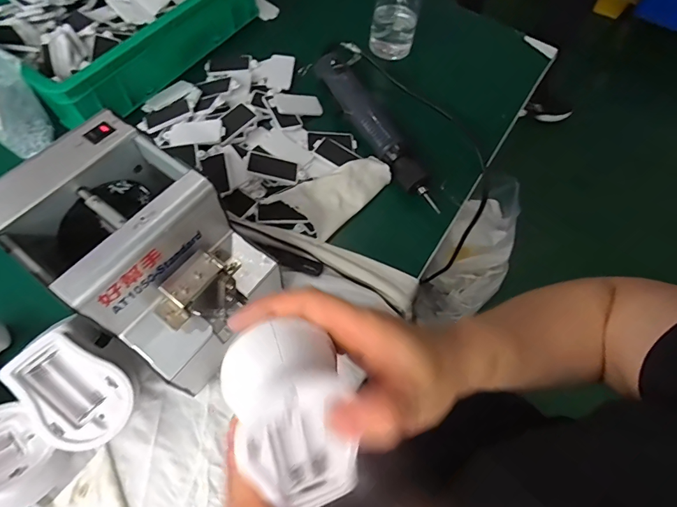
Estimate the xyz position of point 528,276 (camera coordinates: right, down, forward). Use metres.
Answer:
(0.562, 0.069, 1.159)

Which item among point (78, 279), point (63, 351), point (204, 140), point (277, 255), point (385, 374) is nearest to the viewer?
point (385, 374)

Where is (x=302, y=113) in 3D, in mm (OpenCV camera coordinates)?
(-47, -184, 515)

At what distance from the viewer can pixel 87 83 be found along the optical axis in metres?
0.432

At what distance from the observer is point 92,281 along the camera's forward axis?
25.7 cm

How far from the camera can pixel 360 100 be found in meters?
0.487

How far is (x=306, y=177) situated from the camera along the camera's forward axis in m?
0.464

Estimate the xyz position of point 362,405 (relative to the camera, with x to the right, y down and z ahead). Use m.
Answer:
(0.011, 0.071, 0.183)

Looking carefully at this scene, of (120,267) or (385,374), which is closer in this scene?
(385,374)

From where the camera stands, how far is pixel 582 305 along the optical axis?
13.05 inches

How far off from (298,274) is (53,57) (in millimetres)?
394

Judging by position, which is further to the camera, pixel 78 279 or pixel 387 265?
pixel 387 265

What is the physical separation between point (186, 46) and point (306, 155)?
242mm

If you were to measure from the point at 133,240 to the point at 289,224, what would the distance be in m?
0.193

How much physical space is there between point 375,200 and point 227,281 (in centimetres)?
21.4

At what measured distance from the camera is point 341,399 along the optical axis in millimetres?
182

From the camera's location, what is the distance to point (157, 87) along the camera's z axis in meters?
0.522

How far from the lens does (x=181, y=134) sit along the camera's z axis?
1.527 ft

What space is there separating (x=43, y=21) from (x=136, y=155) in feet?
1.165

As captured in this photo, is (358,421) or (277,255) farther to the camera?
(277,255)

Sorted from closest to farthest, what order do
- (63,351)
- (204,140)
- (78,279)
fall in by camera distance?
1. (78,279)
2. (63,351)
3. (204,140)

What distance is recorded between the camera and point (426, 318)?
3.547ft

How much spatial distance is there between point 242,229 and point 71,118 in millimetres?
282
